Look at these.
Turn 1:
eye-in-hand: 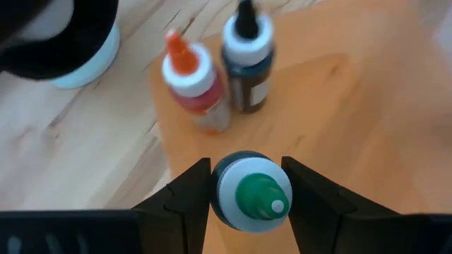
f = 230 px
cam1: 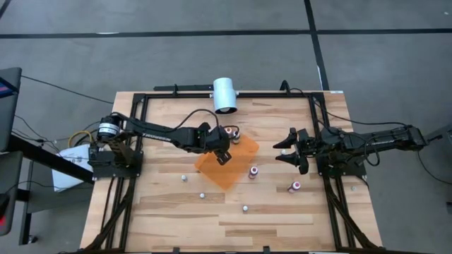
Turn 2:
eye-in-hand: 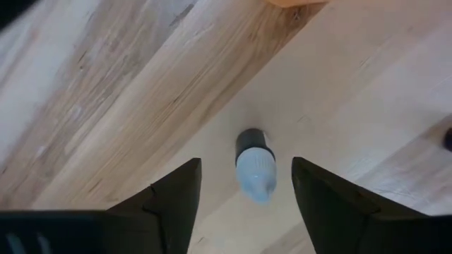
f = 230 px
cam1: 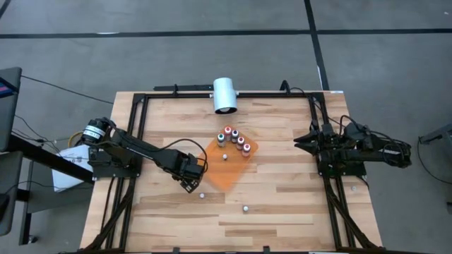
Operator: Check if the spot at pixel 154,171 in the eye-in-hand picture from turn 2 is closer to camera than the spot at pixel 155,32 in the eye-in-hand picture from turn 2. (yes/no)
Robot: no
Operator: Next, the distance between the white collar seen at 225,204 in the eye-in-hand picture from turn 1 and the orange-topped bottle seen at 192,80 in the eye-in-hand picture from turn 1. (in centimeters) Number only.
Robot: 6.7
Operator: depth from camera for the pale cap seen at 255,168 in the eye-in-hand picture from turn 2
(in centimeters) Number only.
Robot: 9.8
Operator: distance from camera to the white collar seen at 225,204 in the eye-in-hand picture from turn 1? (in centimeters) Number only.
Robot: 8.4
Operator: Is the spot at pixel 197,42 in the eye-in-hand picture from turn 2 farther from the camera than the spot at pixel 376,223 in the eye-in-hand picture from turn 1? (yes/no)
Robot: yes
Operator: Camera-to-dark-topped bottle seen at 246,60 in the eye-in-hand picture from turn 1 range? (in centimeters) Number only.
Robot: 12.8
